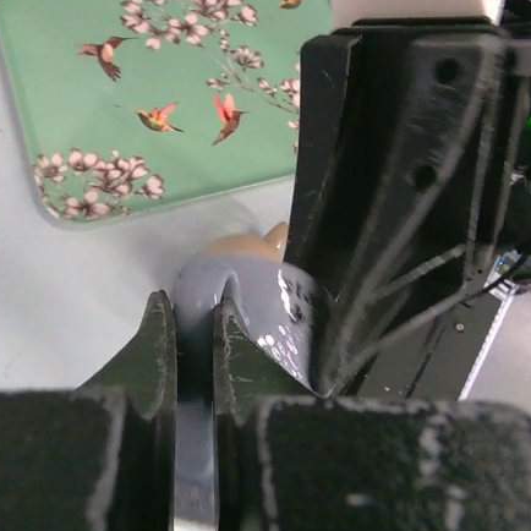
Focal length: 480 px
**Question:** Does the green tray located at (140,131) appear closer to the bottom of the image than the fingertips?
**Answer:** No.

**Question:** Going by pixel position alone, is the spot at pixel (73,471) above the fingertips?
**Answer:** No.

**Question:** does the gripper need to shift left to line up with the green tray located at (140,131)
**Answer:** yes

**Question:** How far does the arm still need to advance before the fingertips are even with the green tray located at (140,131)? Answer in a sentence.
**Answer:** The approach-axis offset between the TCP and the green tray located at (140,131) is 38.0 cm.

